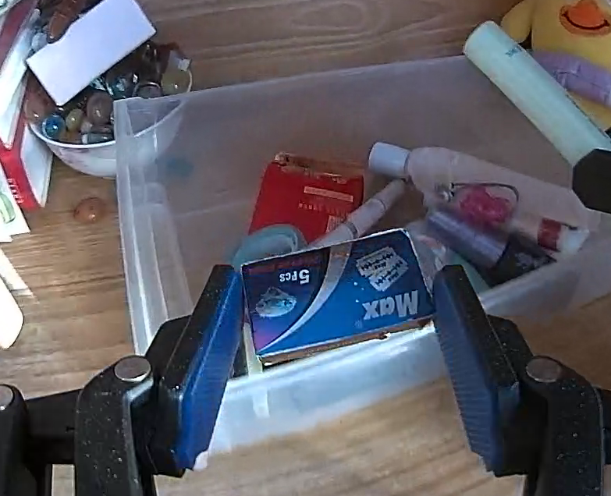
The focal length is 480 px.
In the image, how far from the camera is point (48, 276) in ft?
0.809

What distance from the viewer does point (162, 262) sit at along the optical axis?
0.240 m

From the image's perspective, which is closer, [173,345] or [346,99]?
[173,345]

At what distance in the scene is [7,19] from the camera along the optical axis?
207 mm

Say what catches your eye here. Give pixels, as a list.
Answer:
- ring (477, 203)
- clear plastic bin (154, 230)

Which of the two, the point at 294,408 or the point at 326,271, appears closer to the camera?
the point at 326,271

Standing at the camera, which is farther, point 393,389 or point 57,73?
point 57,73

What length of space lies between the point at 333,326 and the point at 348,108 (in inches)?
7.16

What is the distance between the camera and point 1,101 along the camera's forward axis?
0.678 feet

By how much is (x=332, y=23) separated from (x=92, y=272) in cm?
25.0

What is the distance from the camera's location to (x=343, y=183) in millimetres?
256

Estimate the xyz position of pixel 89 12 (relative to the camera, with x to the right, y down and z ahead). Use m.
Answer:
(-0.119, -0.120, 0.217)

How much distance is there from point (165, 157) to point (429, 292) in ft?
0.606

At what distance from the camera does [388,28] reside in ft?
1.167

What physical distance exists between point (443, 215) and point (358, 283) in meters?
0.131

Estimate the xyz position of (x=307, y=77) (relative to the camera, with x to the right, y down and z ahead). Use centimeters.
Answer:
(0.0, -9.1, 24.6)

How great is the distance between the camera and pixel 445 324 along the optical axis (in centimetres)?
10.8

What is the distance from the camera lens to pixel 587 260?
0.585 feet
